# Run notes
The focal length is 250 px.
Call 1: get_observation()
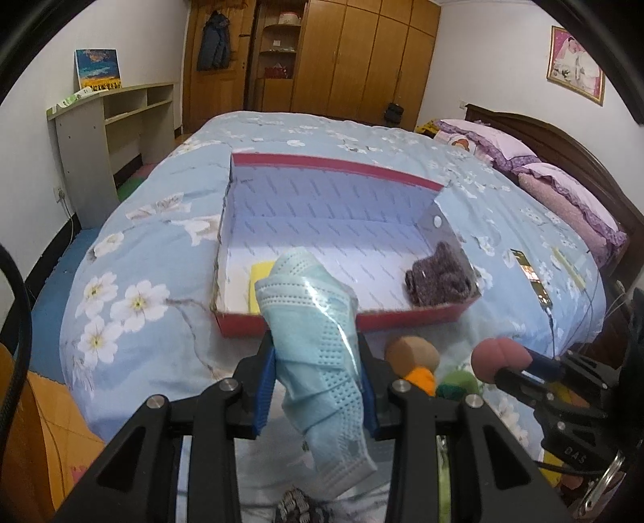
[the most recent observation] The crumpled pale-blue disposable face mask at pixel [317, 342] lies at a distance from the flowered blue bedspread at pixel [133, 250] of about 27 cm.
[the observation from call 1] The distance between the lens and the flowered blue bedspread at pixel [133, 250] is 25 cm.
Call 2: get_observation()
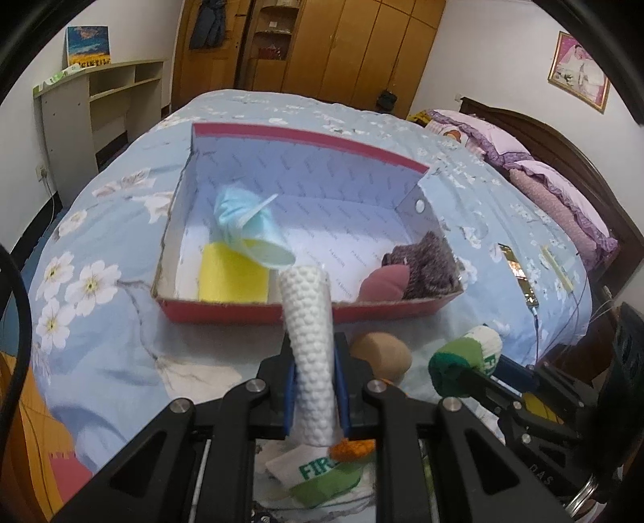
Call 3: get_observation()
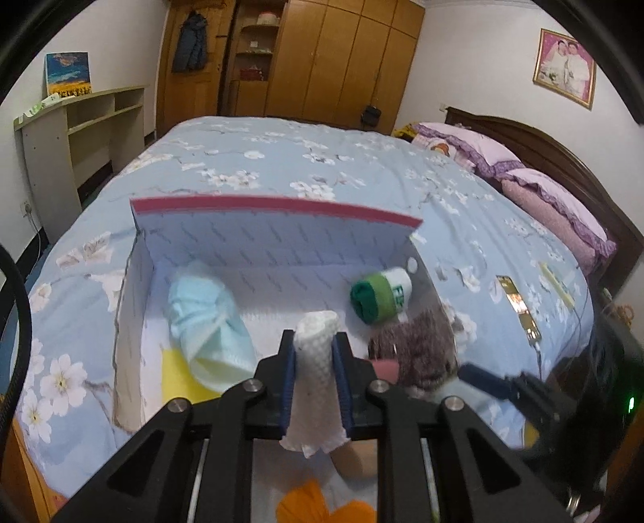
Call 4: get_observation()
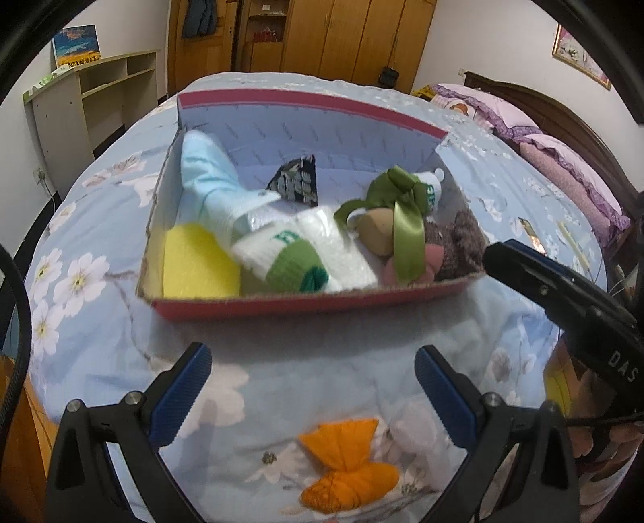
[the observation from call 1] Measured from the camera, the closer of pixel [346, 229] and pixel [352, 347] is pixel [352, 347].
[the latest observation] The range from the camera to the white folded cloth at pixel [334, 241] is 19 cm.
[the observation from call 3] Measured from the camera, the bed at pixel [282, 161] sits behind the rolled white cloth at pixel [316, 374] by 45 cm.
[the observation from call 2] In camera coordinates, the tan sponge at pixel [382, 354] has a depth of 18 cm.
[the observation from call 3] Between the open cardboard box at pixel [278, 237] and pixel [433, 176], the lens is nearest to the open cardboard box at pixel [278, 237].
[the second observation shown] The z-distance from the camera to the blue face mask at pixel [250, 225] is 19 cm.
